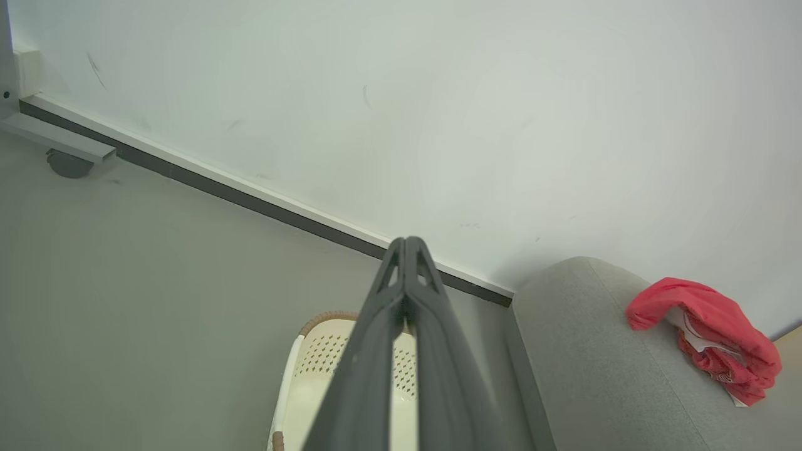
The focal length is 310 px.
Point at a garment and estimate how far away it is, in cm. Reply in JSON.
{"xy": [739, 362], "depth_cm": 43.7}
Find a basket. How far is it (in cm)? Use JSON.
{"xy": [321, 340], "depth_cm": 46.2}
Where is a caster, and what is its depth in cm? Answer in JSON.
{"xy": [71, 166], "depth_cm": 50.4}
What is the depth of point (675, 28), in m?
0.51
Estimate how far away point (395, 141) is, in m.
0.62
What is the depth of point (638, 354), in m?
0.50
